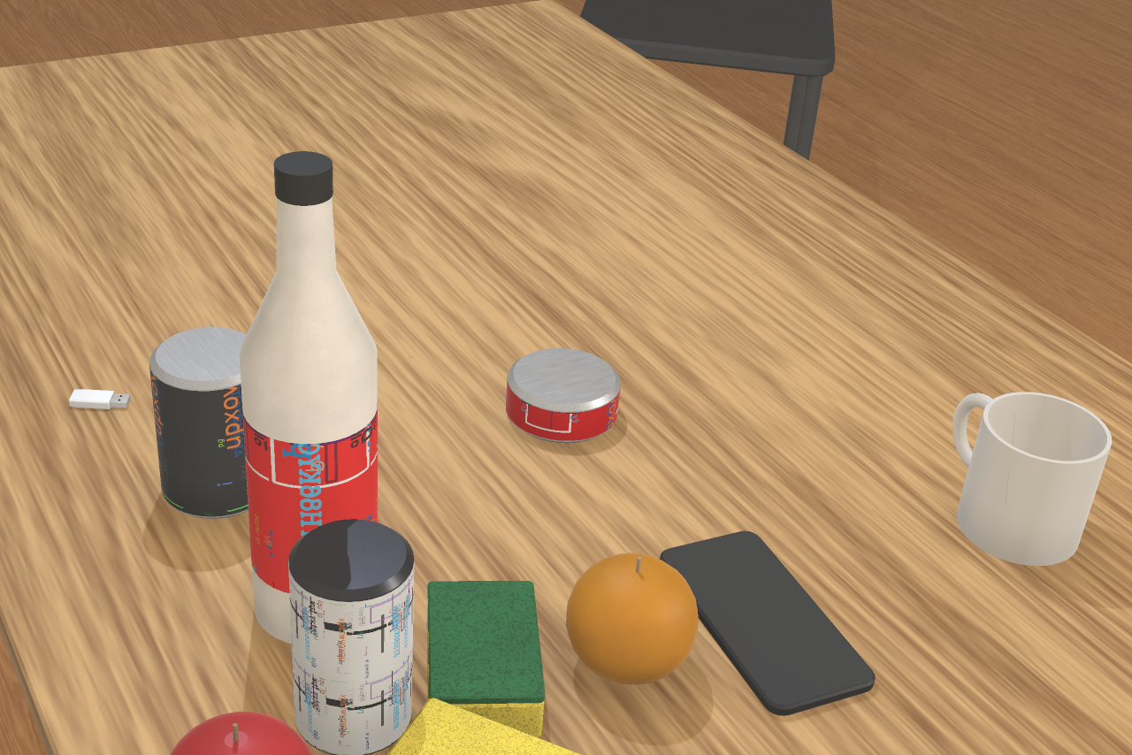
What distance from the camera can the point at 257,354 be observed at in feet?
2.639

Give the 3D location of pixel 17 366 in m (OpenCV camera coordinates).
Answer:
(-0.418, -0.008, 1.132)

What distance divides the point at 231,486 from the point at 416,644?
0.572 ft

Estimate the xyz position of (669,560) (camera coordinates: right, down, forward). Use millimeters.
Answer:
(68, 120, 978)

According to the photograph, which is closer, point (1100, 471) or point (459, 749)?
point (459, 749)

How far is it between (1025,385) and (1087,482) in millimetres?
239

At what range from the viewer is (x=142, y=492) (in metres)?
1.013

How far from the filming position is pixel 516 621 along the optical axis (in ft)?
2.883

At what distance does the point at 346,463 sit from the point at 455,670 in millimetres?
132

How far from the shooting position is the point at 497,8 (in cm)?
189.3

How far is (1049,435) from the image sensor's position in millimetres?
1048

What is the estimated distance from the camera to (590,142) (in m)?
1.558

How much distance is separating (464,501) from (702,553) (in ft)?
0.555

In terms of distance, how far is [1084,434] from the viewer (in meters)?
1.026

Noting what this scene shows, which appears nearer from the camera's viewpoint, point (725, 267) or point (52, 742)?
point (52, 742)

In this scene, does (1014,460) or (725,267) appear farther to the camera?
(725,267)

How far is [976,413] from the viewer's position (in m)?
1.169
